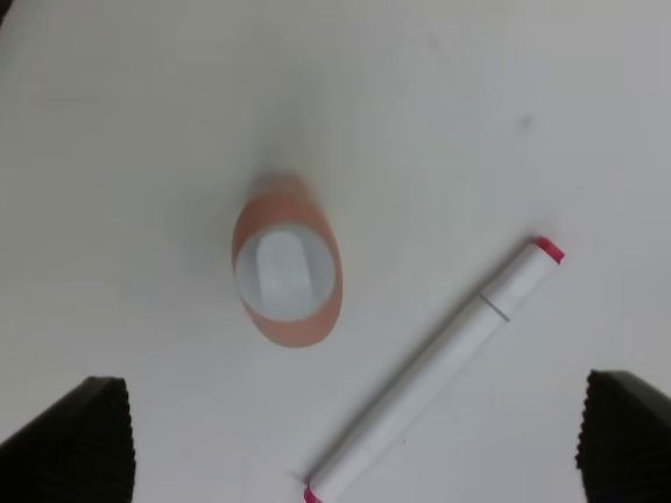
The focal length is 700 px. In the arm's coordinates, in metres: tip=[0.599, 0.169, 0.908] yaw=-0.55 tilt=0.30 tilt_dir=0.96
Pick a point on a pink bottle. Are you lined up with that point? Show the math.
Pink bottle: pixel (288, 261)
Spot straight below the gripper: (332, 259)
Gap right in the picture ≈ -0.014 m
Gap up in the picture ≈ 0.016 m
Picture right, in the arm's axes = (cos(yaw), sin(yaw)) = (cos(-0.55), sin(-0.55)) = (0.853, -0.523)
Picture up, in the arm's axes = (-sin(yaw), cos(yaw)) = (0.523, 0.853)
Move = gap right * picture right + gap up * picture up = -0.014 * (0.853, -0.523) + 0.016 * (0.523, 0.853) = (-0.004, 0.021) m
Target = tip + move = (0.599, 0.169) + (-0.004, 0.021) = (0.595, 0.190) m
Length of the move = sqrt((-0.004)^2 + 0.021^2) = 0.021 m
Lined up (within 0.02 m)? 0.021 >= 0.02, so no
